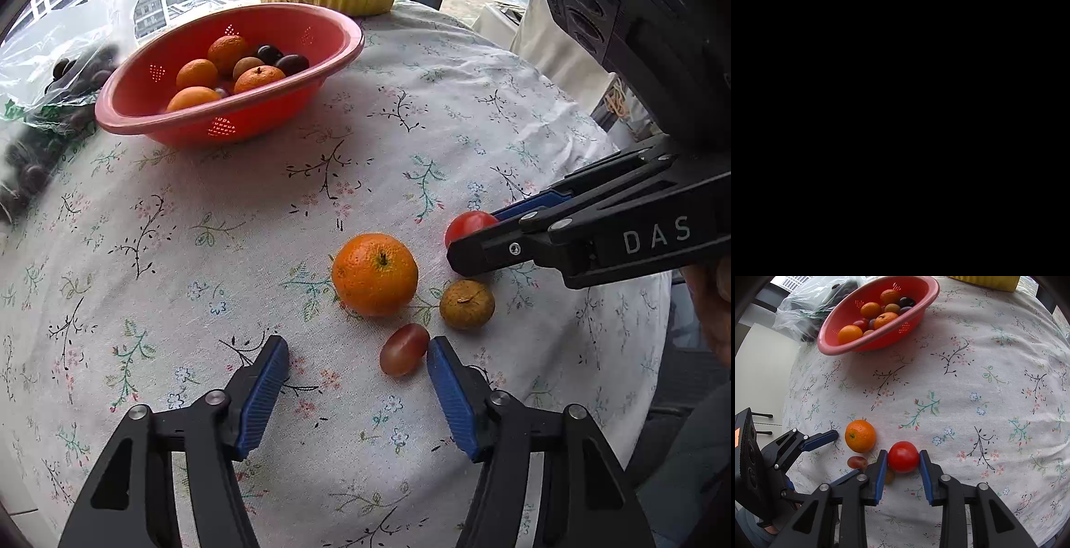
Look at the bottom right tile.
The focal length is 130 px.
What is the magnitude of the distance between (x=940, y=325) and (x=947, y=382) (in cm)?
9.0

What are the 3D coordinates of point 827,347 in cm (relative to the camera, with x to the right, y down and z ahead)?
(-9.8, -9.5, 12.5)

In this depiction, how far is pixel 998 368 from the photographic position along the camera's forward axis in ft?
0.353

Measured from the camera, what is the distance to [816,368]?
0.218 metres

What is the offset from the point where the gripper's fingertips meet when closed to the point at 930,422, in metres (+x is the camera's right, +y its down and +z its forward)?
(0.027, -0.035, 0.001)

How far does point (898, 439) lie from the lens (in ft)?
0.464

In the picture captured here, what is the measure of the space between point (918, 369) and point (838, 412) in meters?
0.132

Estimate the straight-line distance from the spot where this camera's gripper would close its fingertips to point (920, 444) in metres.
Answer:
0.021

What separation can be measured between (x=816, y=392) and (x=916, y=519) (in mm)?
271

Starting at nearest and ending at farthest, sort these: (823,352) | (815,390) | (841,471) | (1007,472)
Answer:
(1007,472)
(823,352)
(841,471)
(815,390)

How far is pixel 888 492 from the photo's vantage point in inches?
5.53

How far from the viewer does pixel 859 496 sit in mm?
64

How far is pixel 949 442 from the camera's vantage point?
0.122 metres

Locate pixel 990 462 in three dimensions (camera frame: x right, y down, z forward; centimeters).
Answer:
(8.9, 4.2, 10.3)

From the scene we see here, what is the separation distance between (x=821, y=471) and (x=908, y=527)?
16.8 cm

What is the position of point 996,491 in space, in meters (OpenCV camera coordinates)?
(0.100, 0.075, 0.096)

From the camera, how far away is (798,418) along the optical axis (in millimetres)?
226

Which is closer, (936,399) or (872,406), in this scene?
(936,399)

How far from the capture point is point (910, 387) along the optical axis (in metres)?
0.142

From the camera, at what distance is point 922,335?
0.469 feet

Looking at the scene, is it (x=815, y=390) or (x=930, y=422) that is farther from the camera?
(x=815, y=390)

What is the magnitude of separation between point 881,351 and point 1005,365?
165mm

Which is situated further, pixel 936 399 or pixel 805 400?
pixel 805 400

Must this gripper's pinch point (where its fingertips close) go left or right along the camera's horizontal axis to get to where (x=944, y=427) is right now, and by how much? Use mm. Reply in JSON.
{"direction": "right", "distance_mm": 41}

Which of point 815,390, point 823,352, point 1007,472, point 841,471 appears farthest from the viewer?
point 815,390

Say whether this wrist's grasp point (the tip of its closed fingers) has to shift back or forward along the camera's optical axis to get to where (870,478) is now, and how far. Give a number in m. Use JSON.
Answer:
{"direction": "back", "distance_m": 0.047}

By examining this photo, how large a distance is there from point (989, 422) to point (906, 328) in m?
0.139
